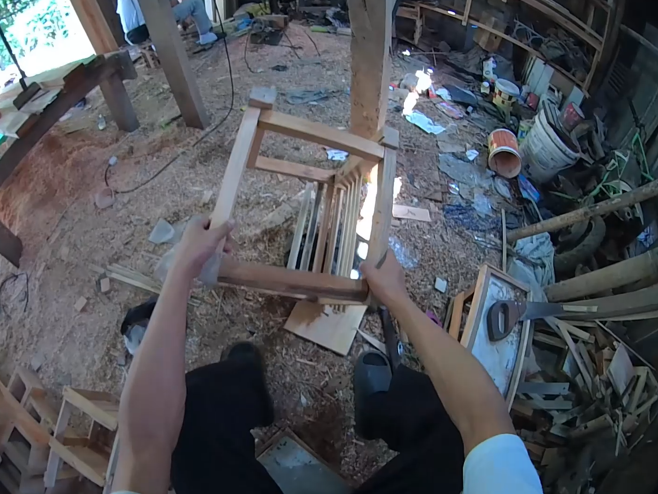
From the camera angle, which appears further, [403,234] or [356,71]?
[403,234]

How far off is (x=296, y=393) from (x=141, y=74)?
2.538m

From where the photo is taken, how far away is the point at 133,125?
1.132 meters

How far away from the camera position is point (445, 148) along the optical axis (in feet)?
4.313

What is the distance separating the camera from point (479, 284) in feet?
2.372

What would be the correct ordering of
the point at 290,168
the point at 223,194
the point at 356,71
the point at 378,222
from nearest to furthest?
the point at 223,194 < the point at 378,222 < the point at 356,71 < the point at 290,168

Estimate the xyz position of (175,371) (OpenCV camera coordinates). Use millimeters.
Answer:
(-173, 146, 279)

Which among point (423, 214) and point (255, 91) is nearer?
point (255, 91)

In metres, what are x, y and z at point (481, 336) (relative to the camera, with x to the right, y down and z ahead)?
(0.398, 0.219, 0.639)

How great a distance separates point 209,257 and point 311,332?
0.470m

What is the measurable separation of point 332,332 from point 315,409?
0.227m

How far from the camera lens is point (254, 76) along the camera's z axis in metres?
1.601

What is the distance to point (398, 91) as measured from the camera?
62.46 inches

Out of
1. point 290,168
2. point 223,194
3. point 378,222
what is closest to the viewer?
point 223,194

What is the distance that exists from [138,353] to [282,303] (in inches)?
22.61

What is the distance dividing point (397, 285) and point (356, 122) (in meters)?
0.610

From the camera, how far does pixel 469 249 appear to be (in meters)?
1.036

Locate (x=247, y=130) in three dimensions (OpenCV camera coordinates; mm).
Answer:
(-147, -223, 502)

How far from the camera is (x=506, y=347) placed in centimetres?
62.3

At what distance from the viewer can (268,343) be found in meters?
0.790

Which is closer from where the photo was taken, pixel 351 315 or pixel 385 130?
pixel 385 130

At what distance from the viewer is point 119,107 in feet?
3.417

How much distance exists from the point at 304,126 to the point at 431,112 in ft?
4.162
